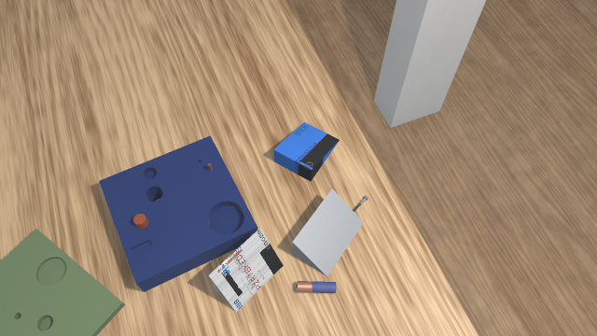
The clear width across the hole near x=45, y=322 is 1.9 centimetres.
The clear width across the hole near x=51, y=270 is 3.8 centimetres.
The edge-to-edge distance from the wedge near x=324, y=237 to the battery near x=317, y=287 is 1.1 centimetres.
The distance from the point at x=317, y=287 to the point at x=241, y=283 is 9.8 centimetres.
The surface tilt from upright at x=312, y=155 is 68 degrees.
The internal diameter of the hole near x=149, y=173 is 1.9 centimetres.
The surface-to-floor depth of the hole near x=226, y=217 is 1.5 centimetres.
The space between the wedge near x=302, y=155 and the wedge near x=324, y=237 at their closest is 4.4 centimetres.
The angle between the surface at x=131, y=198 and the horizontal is 0 degrees.
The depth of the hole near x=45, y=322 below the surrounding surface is 1.0 centimetres.
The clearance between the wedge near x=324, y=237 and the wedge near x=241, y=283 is 2.0 centimetres.
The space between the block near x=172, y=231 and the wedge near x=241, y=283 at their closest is 1.3 centimetres.
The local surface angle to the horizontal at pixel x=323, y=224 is 37 degrees.
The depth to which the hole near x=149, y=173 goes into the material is 1.0 centimetres.
